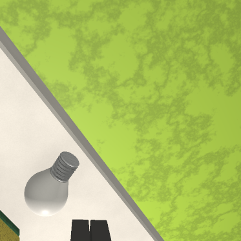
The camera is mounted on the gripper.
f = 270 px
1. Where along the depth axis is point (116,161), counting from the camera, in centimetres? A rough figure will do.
About 106 cm from the camera.
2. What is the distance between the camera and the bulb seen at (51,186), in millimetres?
Close to 165 mm.
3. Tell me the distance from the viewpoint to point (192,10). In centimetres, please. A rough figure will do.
It's 85 cm away.
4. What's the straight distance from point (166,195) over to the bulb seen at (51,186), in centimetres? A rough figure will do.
approx 114 cm
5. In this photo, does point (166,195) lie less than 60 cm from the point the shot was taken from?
No.
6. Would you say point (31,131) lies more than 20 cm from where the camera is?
No.
